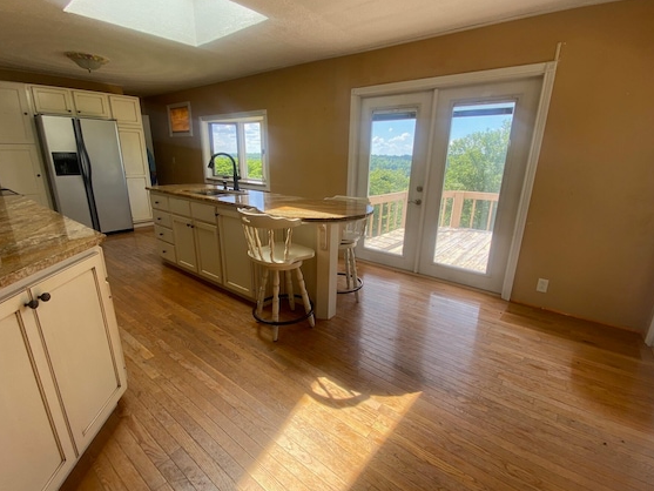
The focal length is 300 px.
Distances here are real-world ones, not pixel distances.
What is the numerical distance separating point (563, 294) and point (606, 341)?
45 cm

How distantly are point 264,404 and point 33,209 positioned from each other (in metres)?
1.78

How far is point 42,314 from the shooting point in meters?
1.07

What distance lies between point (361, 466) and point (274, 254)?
135cm

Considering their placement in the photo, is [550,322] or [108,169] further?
[108,169]

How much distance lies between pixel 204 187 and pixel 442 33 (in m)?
2.79

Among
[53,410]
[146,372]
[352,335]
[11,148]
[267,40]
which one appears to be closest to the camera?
[53,410]

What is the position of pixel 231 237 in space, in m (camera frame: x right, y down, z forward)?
(-0.81, -0.07, 2.62)

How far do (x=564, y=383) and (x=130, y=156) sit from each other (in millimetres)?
6064

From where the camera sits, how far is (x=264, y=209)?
2.33m

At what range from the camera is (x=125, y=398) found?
1.65 metres

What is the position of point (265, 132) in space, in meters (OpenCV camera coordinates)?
(-0.84, -1.56, 4.23)

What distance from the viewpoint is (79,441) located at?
125 cm

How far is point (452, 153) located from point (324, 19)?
1.60 metres

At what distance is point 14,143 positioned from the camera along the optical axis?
4.00 m

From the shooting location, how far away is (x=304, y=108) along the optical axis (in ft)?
12.3

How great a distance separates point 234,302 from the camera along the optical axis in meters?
2.72

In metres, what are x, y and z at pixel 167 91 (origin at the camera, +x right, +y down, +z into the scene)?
(-2.88, -2.79, 5.57)

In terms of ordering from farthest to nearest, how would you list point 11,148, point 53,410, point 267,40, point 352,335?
point 11,148
point 267,40
point 352,335
point 53,410

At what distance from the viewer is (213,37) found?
296cm

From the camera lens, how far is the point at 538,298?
8.68 ft

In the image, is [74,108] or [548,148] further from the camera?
[74,108]

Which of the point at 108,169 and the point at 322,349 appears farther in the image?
the point at 108,169
